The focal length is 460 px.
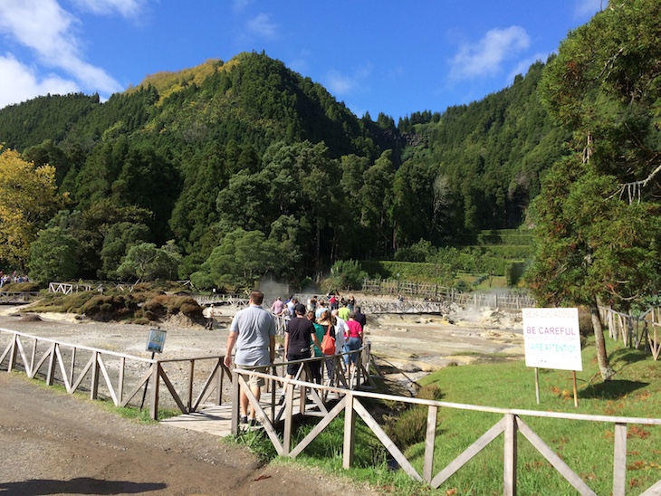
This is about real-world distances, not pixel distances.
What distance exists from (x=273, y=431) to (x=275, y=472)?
65 cm

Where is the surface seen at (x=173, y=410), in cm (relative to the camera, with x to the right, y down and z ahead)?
(-286, 296, 838)

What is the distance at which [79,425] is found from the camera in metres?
6.65

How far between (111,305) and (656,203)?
2399cm

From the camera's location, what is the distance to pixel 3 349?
14.2m

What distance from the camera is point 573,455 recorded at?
242 inches

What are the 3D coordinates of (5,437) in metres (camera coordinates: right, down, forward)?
(-4.18, 2.44, 5.93)

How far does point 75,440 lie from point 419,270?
5384cm

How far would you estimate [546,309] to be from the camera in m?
8.73

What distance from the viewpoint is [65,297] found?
2711 cm

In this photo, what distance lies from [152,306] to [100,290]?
6951 mm

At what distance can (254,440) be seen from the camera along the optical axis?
5.95 metres

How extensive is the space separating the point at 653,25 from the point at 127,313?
80.2ft

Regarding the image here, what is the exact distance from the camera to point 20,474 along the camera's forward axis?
484cm

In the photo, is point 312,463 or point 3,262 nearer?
point 312,463

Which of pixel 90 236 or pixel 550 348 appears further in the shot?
pixel 90 236

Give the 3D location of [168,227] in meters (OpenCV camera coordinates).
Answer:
(-21.20, -2.67, 60.44)

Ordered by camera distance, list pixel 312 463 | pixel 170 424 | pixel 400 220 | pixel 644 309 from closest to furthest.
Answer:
pixel 312 463 < pixel 170 424 < pixel 644 309 < pixel 400 220

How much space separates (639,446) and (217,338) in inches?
664

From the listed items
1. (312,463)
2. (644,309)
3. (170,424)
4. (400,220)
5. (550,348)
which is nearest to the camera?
(312,463)

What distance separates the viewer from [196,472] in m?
5.15

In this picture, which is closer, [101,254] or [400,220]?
[101,254]

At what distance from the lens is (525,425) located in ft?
13.9
